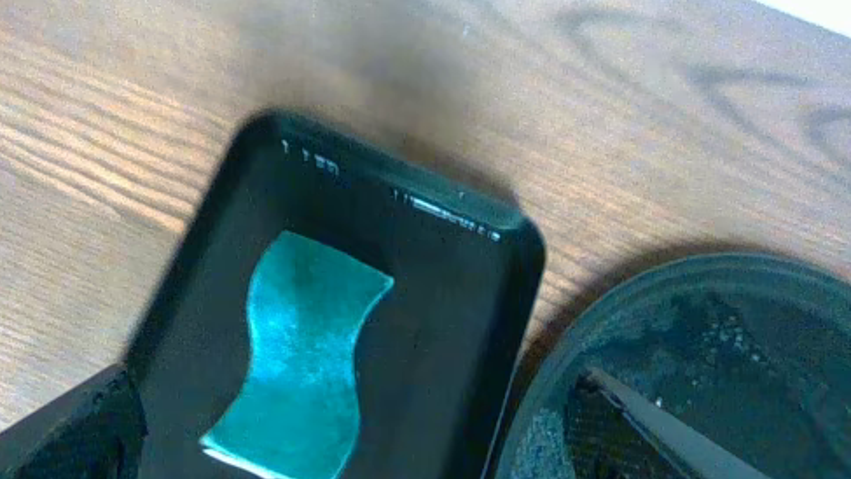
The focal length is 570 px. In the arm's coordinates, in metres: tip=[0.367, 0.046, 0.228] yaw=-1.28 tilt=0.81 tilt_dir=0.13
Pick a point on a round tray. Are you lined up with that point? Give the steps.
Round tray: at (717, 388)
Where the gripper would land if it went straight down: (285, 397)
Offset right in the image: about 0.267 m
Offset up in the image: about 0.007 m
Image right, in the arm's axes = (cos(yaw), sin(yaw)) = (cos(-1.28), sin(-1.28)) = (0.287, -0.958)
Image up, in the arm's axes = (-sin(yaw), cos(yaw)) = (0.958, 0.287)
Move = offset right * image right + offset up * image up = 0.267 * (0.287, -0.958) + 0.007 * (0.958, 0.287) = (0.083, -0.254) m
Target = tip + move = (0.367, 0.046) + (0.083, -0.254) = (0.450, -0.208) m
Distance to move = sqrt(0.083^2 + (-0.254)^2) = 0.267 m
Lined up (within 0.02 m)? 0.267 >= 0.02, so no
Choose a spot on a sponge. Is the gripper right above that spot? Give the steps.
Sponge: at (299, 362)
Where the gripper would land if it went straight down: (285, 397)
Offset right in the image: about 0.006 m
Offset up in the image: about 0.017 m
Image right, in the arm's axes = (cos(yaw), sin(yaw)) = (cos(-1.28), sin(-1.28)) = (0.287, -0.958)
Image up, in the arm's axes = (-sin(yaw), cos(yaw)) = (0.958, 0.287)
Move = offset right * image right + offset up * image up = 0.006 * (0.287, -0.958) + 0.017 * (0.958, 0.287) = (0.018, -0.001) m
Target = tip + move = (0.367, 0.046) + (0.018, -0.001) = (0.385, 0.045) m
Distance to move = sqrt(0.018^2 + (-0.001)^2) = 0.018 m
Lined up (within 0.02 m)? 0.018 < 0.02, so yes
